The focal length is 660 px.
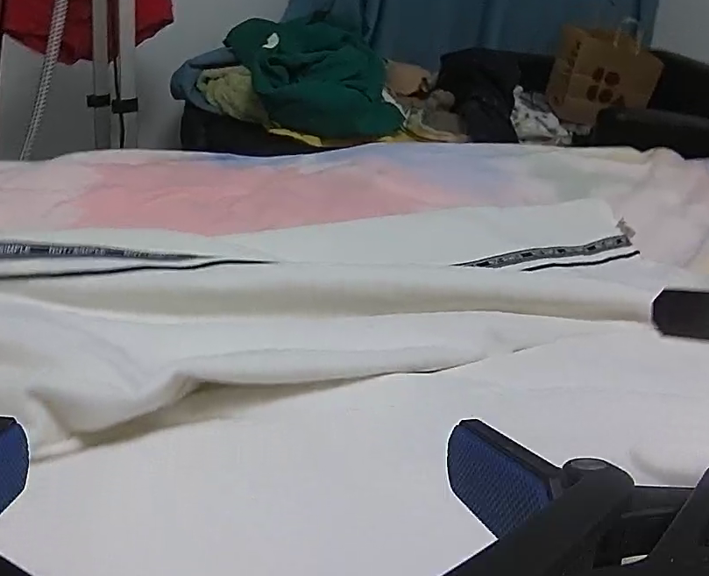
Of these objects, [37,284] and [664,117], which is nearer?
[37,284]

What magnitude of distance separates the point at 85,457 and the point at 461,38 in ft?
6.047

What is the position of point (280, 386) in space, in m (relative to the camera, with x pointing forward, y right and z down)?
(0.376, -0.042, 0.057)

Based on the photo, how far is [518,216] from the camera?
664mm

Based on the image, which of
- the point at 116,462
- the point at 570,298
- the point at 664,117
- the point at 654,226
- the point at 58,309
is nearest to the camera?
the point at 116,462

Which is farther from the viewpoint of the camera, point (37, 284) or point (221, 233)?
point (221, 233)

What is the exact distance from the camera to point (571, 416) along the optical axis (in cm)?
40.6

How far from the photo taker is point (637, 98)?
1.819 m

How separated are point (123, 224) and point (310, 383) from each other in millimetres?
252

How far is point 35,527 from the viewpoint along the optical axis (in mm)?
246

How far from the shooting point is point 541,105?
183.4cm

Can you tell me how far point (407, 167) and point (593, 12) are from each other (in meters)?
1.663

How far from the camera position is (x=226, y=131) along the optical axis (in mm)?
1386

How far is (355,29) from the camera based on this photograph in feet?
5.259

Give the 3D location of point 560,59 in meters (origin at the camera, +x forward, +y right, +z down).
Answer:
(1.877, 0.665, -0.695)

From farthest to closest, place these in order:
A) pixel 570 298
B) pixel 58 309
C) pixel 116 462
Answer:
pixel 570 298, pixel 58 309, pixel 116 462

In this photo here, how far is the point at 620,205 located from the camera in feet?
2.504

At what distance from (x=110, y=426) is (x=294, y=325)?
0.503ft

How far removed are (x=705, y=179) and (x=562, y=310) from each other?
0.591 m

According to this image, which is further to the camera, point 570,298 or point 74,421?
point 570,298

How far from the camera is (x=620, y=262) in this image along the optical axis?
2.102 feet

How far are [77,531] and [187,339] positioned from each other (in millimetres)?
154

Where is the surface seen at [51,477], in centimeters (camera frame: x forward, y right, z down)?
(27.2, -13.9, 9.1)
